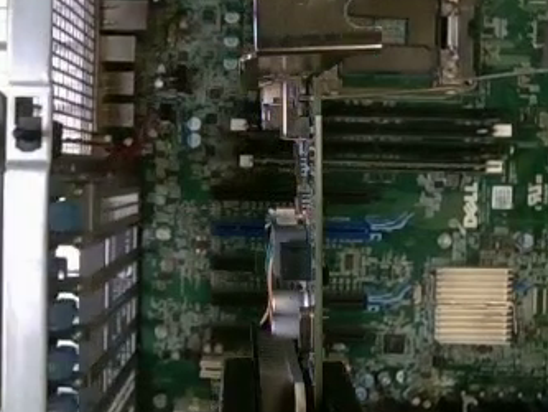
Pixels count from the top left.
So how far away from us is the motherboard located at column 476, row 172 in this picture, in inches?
Estimated at 14.6 inches.
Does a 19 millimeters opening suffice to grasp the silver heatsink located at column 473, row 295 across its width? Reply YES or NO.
NO.
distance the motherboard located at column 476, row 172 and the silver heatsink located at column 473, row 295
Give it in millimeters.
About 71 millimeters.
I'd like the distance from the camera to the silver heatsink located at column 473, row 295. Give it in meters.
About 0.370 meters from the camera.
